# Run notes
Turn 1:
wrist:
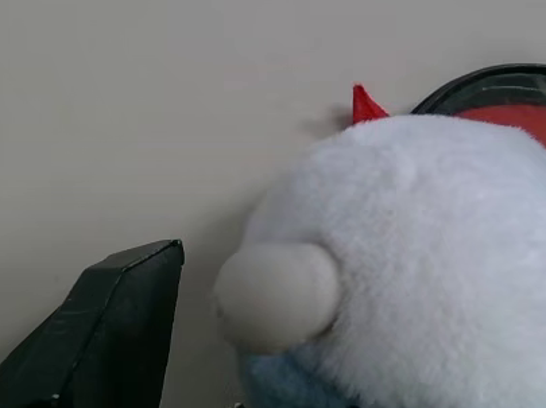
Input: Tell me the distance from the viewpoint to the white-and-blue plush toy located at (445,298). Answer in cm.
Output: About 7 cm
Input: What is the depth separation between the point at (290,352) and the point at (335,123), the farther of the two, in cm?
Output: About 9 cm
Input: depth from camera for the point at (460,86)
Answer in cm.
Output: About 18 cm
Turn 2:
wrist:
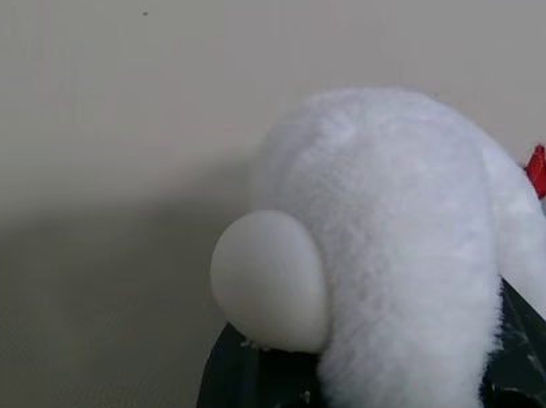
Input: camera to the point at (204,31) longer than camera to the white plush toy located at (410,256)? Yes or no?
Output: Yes
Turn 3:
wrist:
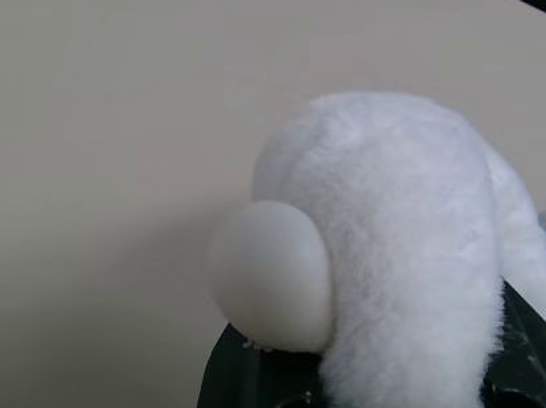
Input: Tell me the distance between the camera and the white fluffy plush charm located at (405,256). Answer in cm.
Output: About 6 cm
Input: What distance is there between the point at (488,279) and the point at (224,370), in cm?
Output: About 3 cm
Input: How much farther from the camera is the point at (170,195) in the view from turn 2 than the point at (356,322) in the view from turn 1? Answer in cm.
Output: 6 cm
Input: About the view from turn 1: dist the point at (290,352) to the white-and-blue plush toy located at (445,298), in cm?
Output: About 2 cm
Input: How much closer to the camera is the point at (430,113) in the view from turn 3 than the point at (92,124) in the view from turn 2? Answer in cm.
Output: 6 cm
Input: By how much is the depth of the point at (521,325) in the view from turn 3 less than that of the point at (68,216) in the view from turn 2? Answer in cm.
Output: 5 cm
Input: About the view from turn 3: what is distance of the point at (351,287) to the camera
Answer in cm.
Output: About 6 cm
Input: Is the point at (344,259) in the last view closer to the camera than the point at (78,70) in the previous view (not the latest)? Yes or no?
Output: Yes
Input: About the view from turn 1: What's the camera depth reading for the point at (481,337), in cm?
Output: About 6 cm
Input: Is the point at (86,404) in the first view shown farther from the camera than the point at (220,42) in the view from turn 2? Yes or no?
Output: No
